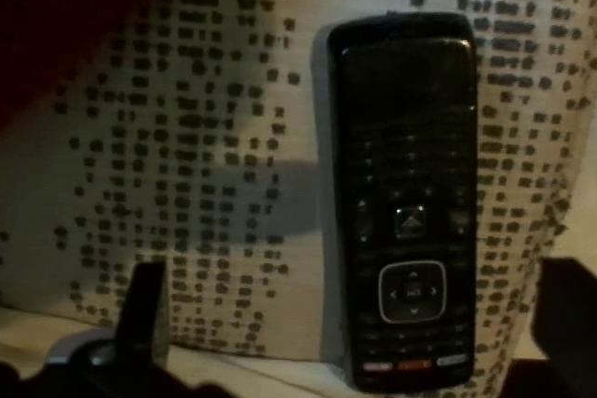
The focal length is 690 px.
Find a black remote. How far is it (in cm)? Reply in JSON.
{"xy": [403, 54], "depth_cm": 24.6}
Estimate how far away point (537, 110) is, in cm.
26.9
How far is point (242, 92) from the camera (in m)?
0.265
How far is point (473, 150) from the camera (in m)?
0.255
